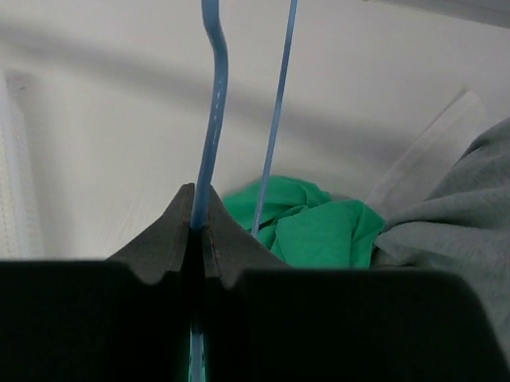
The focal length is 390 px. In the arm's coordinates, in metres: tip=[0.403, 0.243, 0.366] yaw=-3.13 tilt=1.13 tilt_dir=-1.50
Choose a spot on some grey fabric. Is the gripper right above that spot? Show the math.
Grey fabric: at (459, 233)
Spot straight below the gripper: (237, 230)
Gap right in the image ≈ 0.167 m
Gap up in the image ≈ -0.011 m
Image right, in the arm's axes = (cos(yaw), sin(yaw)) = (cos(-3.13), sin(-3.13)) = (-1.000, -0.012)
Image up, in the arm's axes = (-sin(yaw), cos(yaw)) = (0.012, -1.000)
Move = gap right × image right + gap up × image up = 0.167 × (-1.000, -0.012) + (-0.011) × (0.012, -1.000) = (-0.167, 0.009) m
Target = tip + move = (0.403, 0.243) + (-0.167, 0.009) = (0.236, 0.252) m
Length of the move = √((-0.167)² + 0.009²) = 0.167 m
Lined up (within 0.02 m)? 0.167 ≥ 0.02, so no
